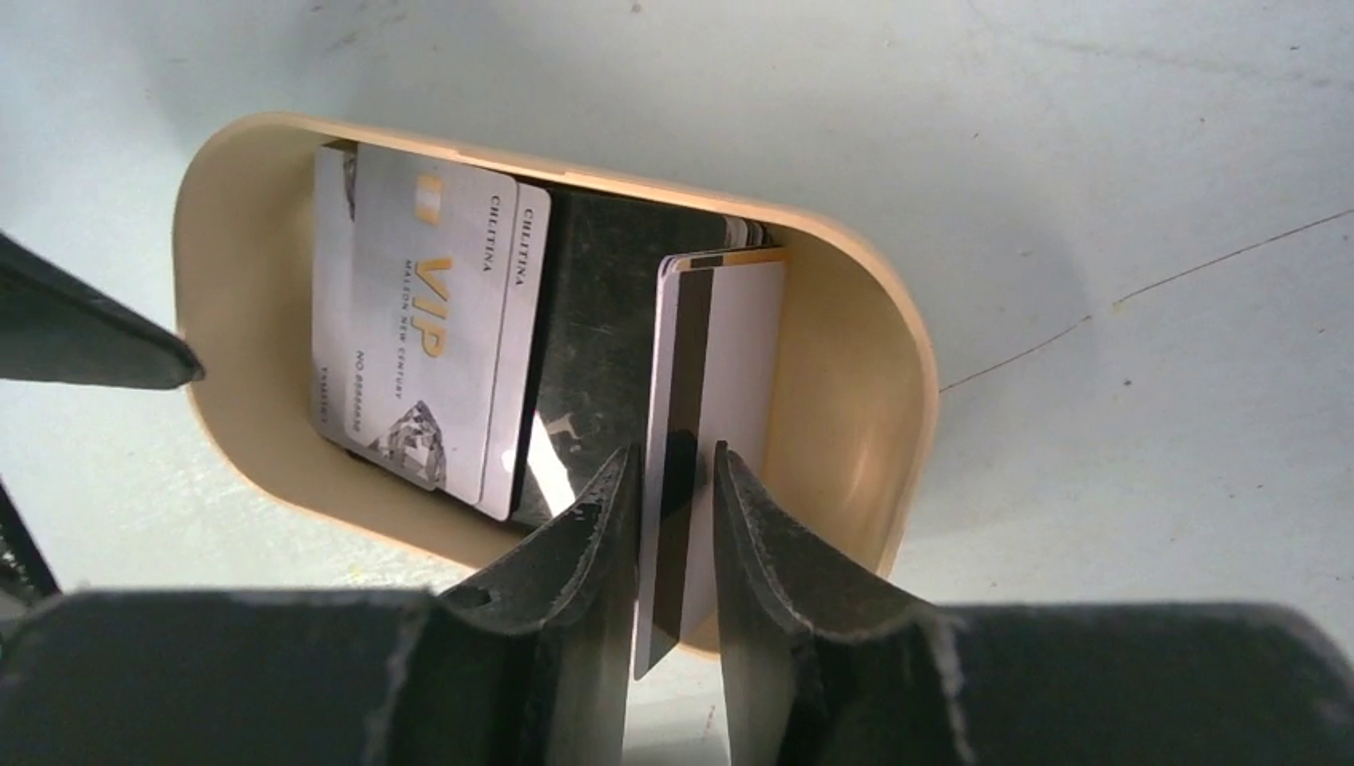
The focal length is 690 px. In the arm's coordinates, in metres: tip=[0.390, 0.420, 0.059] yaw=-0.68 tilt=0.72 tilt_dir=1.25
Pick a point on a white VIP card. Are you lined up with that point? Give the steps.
White VIP card: pixel (717, 326)
Spot straight below the gripper: (675, 461)
Offset right in the picture ≈ 0.009 m
Offset up in the picture ≈ 0.030 m
Picture right, in the arm's axes = (cos(yaw), sin(yaw)) = (cos(-0.68), sin(-0.68)) = (0.778, -0.629)
Picture up, in the arm's axes = (-sin(yaw), cos(yaw)) = (0.629, 0.778)
Move = offset right × picture right + offset up × picture up = 0.009 × (0.778, -0.629) + 0.030 × (0.629, 0.778) = (0.026, 0.018) m
Target = tip + move = (0.390, 0.420) + (0.026, 0.018) = (0.416, 0.438) m
Distance to move = √(0.026² + 0.018²) = 0.032 m
Lined up (within 0.02 m)? 0.032 ≥ 0.02, so no
